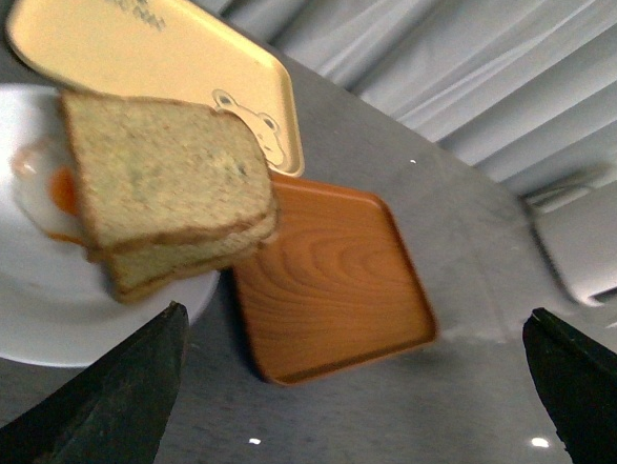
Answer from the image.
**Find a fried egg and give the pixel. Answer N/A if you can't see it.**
[46, 189]

